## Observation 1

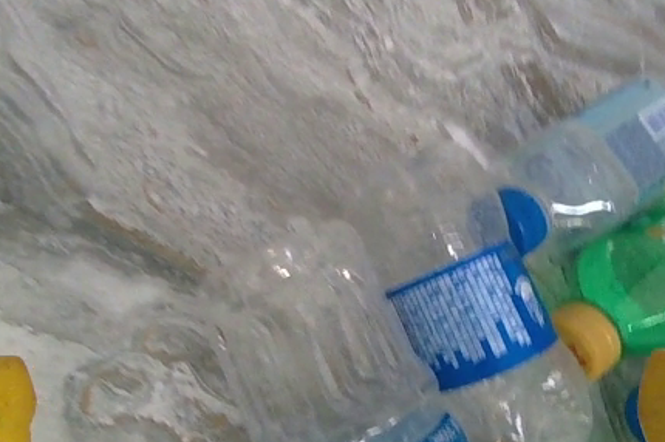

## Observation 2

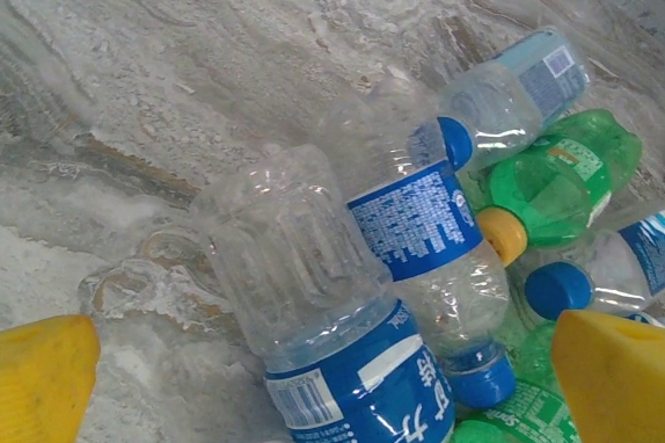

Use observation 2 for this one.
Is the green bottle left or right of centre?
Right.
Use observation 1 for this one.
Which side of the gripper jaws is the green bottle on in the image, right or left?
Right.
